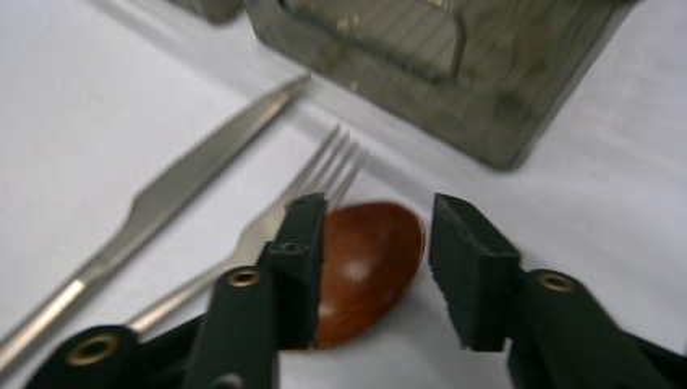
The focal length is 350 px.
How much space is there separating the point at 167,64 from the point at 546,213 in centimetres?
20.0

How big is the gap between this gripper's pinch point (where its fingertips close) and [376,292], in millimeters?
25

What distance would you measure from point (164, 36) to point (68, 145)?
8.1 cm

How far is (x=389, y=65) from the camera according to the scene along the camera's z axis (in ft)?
0.439

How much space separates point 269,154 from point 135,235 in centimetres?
6.4

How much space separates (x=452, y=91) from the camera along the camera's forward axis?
0.123m

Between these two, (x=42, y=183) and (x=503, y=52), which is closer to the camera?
(x=503, y=52)

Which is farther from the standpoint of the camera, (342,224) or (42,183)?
(42,183)

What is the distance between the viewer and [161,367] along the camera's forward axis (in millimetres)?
62

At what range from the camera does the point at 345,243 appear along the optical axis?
0.364ft

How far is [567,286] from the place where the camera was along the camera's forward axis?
0.066m

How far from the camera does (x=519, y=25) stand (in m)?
0.090

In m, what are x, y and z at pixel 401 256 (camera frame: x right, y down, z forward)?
(0.019, 0.020, 0.116)

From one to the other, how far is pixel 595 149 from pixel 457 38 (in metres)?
0.082

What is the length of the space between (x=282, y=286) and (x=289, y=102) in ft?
0.385

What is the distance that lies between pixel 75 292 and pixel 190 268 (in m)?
0.045

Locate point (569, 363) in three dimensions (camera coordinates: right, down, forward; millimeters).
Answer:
(32, 24, 49)

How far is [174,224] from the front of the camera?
0.481 ft

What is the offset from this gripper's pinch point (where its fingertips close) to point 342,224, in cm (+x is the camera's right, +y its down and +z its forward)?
(-0.9, 0.1, 0.3)

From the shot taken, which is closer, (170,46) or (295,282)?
(295,282)

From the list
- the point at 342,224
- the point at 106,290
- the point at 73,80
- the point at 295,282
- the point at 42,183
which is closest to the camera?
the point at 295,282

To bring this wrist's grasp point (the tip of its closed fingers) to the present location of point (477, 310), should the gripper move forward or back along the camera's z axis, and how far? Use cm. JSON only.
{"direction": "back", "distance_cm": 4.1}

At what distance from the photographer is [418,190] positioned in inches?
5.60

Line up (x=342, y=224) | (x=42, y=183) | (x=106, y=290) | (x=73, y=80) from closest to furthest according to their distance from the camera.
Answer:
(x=342, y=224)
(x=106, y=290)
(x=42, y=183)
(x=73, y=80)

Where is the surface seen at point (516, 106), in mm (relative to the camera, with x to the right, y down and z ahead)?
(55, -28, 111)

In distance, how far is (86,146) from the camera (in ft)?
0.565

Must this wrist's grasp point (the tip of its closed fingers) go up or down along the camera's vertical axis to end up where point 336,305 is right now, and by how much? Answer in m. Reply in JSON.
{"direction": "down", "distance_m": 0.028}
